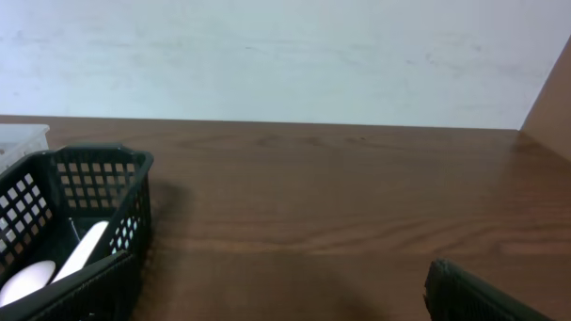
[request] Left of the end effector or right of it, where's the white container at pixel (x=10, y=140)?
[reply] left
[request] Would you say the black container at pixel (x=71, y=187) is left or right of the gripper?
[reply] left
[request] Determine if the end effector, advanced 0.09 meters along its pointing direction, would still be short of the black container at pixel (x=71, y=187). (yes/no)
[reply] Yes.
[request] With 0.11 meters more along my pointing direction, would I still be short of the white container at pixel (x=10, y=140)? (yes/no)
[reply] Yes.
